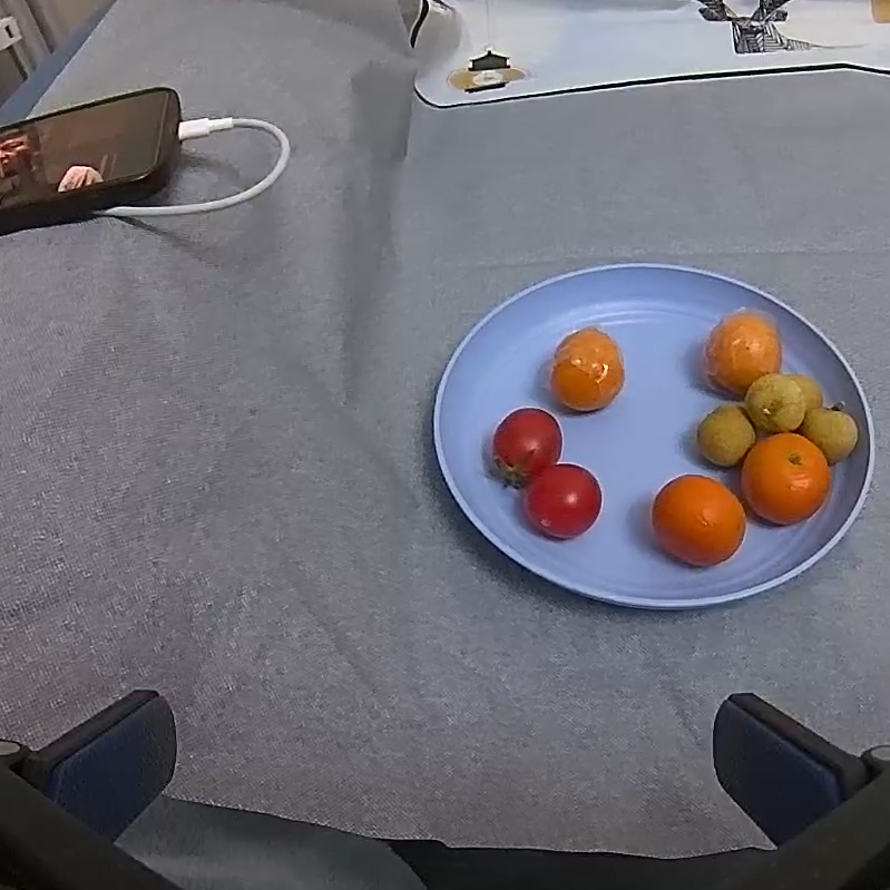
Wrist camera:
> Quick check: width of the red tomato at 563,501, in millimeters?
approximately 32 mm
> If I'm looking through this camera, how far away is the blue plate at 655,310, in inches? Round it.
approximately 16 in
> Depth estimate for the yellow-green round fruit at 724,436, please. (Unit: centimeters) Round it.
approximately 35 cm
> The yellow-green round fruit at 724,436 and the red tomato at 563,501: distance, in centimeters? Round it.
approximately 8 cm
